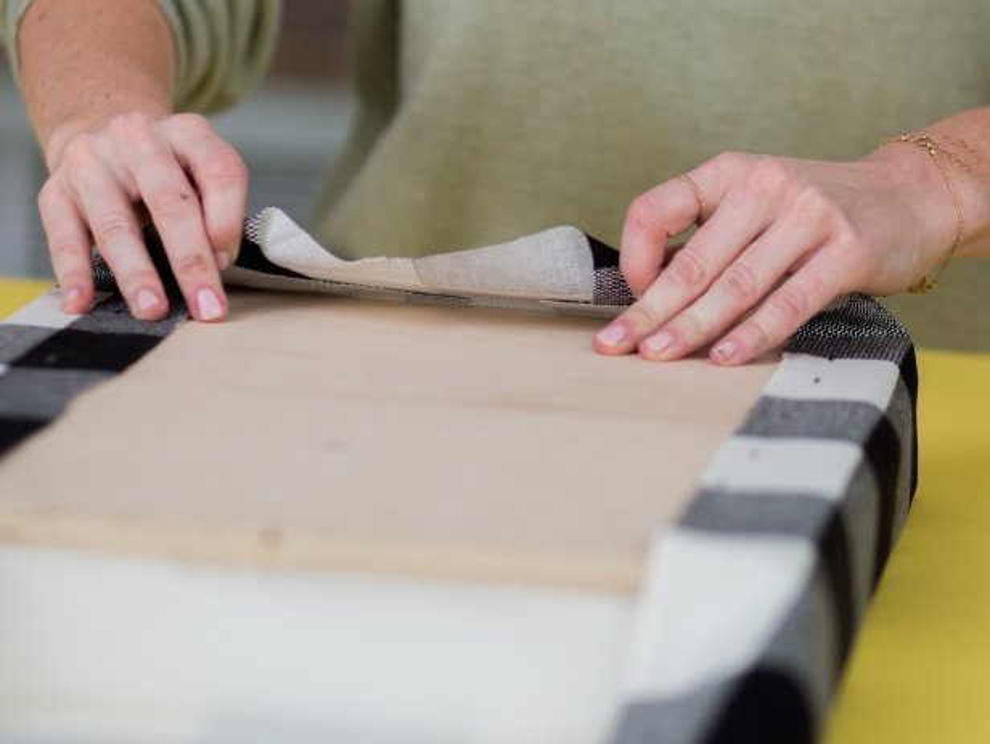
the gold bracelet near (955, 201) depth (from camera) ... 36.2 inches.
